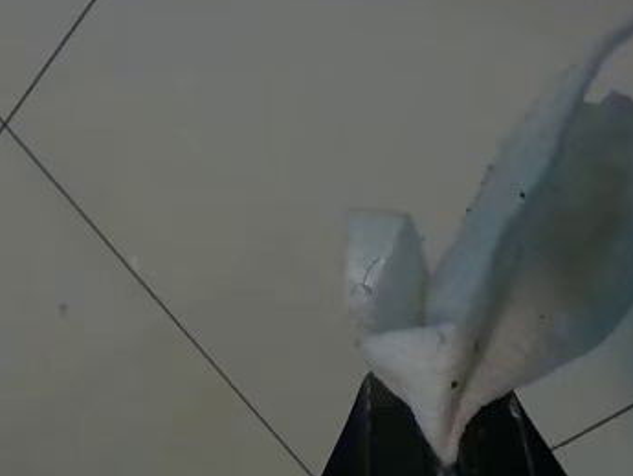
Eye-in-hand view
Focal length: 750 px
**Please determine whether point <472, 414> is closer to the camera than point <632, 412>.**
Yes

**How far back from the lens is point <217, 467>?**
Point <217, 467> sits about 85.7 centimetres away.

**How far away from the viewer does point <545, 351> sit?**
8.6 centimetres or so.

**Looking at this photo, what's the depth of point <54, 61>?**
Point <54, 61> sits about 81.8 centimetres away.

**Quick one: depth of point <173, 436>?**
The camera is 86.6 centimetres from point <173, 436>.

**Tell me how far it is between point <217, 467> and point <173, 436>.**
~6.3 centimetres

